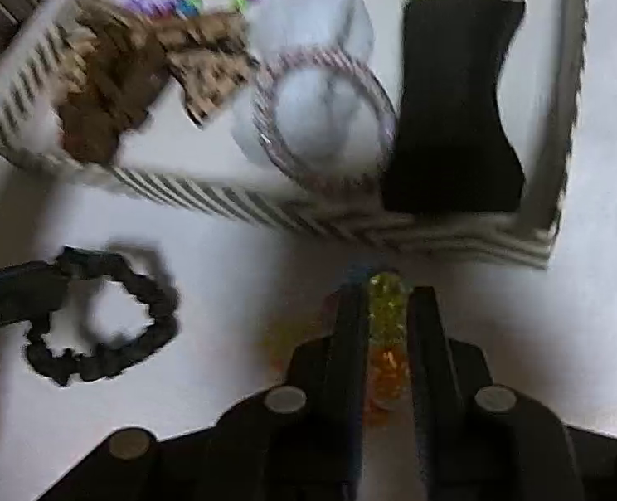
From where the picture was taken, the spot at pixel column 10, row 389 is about 24.3 cm away.
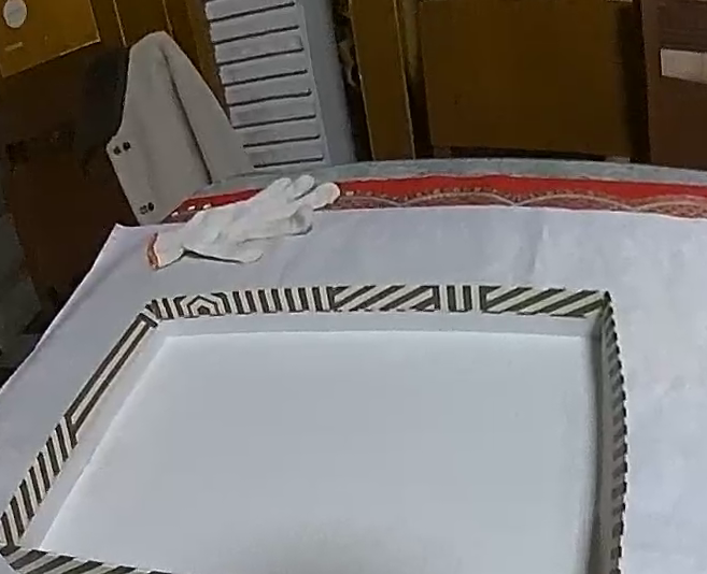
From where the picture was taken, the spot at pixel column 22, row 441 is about 44.3 cm away.
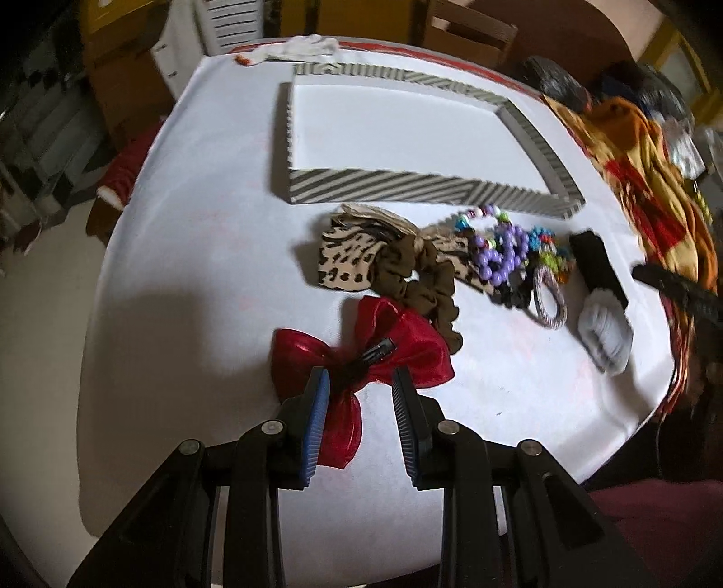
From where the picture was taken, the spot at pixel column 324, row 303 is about 18.0 cm away.
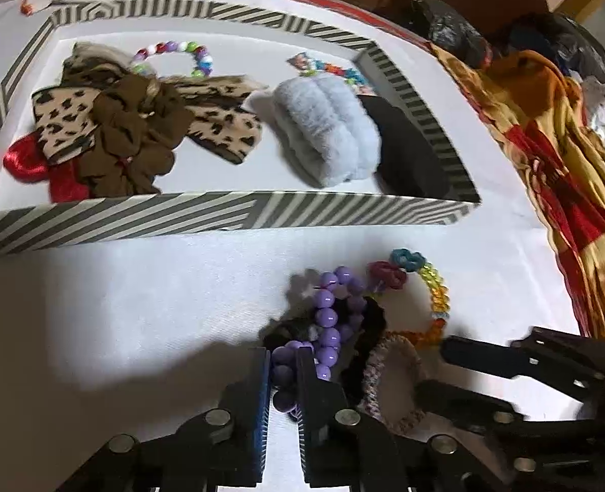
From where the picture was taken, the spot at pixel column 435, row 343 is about 17.8 cm away.
